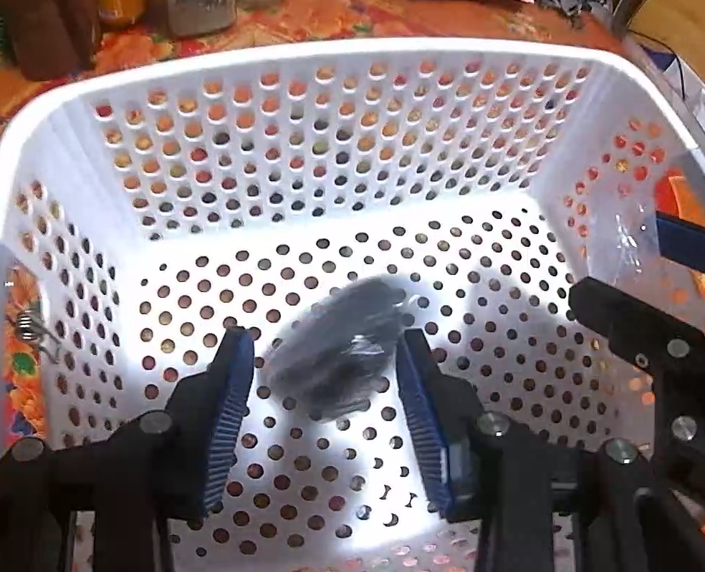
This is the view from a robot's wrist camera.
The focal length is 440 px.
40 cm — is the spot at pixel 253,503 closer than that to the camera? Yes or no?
yes

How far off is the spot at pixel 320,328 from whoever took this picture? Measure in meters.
~0.213 m

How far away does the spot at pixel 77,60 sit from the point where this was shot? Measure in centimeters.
~28.4 cm

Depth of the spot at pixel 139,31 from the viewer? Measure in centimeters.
~31.6 cm

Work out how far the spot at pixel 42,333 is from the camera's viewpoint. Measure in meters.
~0.129 m

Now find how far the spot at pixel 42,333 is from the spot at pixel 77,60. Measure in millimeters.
~285 mm

